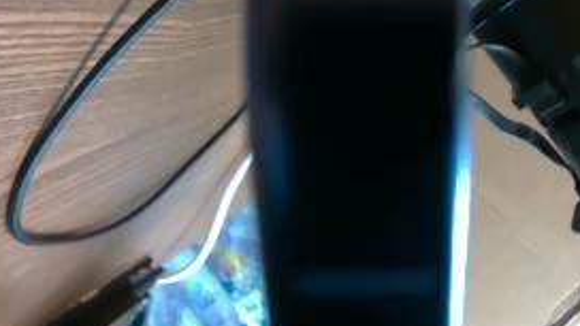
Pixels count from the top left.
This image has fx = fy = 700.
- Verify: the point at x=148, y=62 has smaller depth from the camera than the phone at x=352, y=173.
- no
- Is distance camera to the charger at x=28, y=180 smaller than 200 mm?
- no
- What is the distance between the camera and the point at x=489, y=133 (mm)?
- 920 mm
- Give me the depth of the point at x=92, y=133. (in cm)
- 32.0 cm
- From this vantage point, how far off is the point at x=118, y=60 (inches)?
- 11.2 in
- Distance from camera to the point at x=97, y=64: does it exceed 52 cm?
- no
